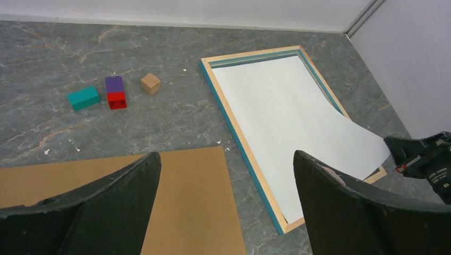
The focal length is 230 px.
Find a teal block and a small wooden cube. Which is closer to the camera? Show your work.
Teal block: at (83, 98), depth ≈ 43.5 cm
Small wooden cube: at (150, 84), depth ≈ 48.4 cm
Comparison: 43.5 < 48.4
Answer: teal block
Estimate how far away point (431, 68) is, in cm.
66.0
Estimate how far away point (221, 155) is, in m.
0.483
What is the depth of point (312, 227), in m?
0.117
